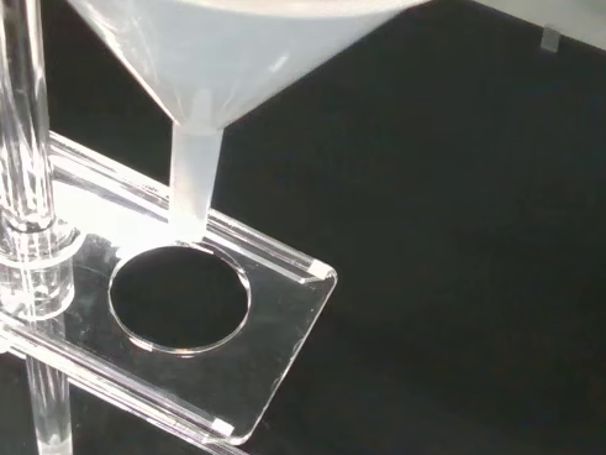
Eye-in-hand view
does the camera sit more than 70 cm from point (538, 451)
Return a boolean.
False

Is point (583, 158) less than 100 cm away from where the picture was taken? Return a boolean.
True

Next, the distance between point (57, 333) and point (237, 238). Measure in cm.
Roughly 6.6 cm

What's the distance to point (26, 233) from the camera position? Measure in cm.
Roughly 24.4 cm

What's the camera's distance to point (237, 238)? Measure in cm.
Roughly 25.7 cm

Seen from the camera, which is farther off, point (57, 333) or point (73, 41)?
Point (73, 41)

